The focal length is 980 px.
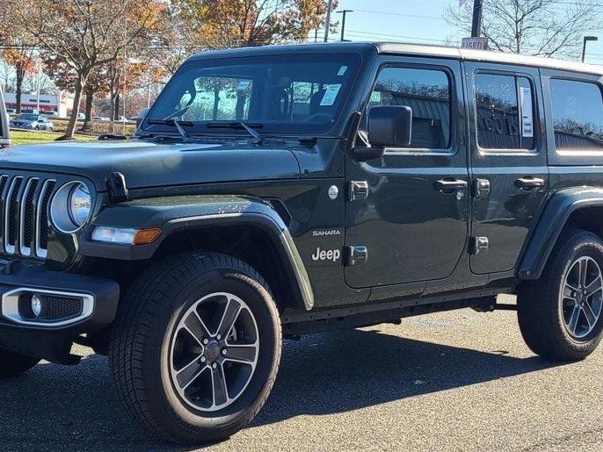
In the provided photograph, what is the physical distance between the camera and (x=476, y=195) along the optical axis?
585cm

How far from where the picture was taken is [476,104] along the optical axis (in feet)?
19.6

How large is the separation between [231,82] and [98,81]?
165 feet

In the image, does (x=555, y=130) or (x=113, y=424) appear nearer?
(x=113, y=424)

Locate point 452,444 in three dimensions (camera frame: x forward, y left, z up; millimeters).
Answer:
(4674, -716, -1040)

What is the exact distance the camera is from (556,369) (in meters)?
6.43

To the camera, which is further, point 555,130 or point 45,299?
point 555,130

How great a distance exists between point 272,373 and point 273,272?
1.71ft

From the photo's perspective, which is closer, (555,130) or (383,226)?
(383,226)

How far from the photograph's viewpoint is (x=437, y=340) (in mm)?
7248

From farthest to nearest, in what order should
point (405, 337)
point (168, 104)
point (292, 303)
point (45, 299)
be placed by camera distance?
1. point (405, 337)
2. point (168, 104)
3. point (292, 303)
4. point (45, 299)

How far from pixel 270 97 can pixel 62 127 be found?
5816 centimetres

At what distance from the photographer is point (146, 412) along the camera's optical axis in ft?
13.9

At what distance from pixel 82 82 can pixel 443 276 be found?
30570 millimetres

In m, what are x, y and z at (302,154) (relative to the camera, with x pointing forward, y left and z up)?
(4.99, -0.01, 0.36)

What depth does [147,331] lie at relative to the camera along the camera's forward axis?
417cm

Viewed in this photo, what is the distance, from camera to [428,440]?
186 inches

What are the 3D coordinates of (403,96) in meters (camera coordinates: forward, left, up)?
(5.56, -0.57, 0.73)

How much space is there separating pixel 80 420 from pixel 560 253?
11.0 ft

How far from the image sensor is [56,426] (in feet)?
15.3

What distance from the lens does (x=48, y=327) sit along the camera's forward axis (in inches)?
162

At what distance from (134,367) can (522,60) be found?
3500mm

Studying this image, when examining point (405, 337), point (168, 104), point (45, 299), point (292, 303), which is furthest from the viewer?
point (405, 337)
